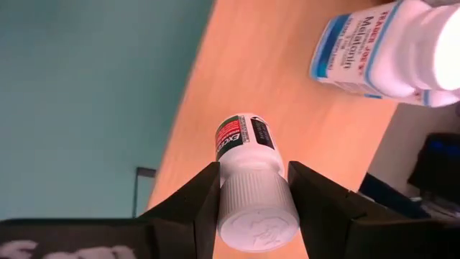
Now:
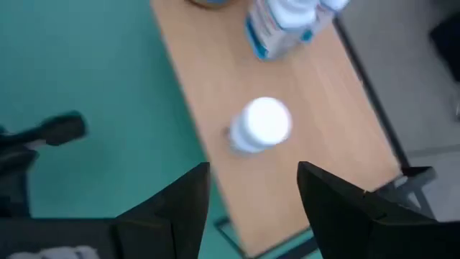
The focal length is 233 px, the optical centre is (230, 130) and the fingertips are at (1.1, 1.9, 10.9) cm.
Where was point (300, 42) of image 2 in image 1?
[362, 95]
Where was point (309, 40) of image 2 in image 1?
[368, 97]
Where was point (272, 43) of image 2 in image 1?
[339, 77]
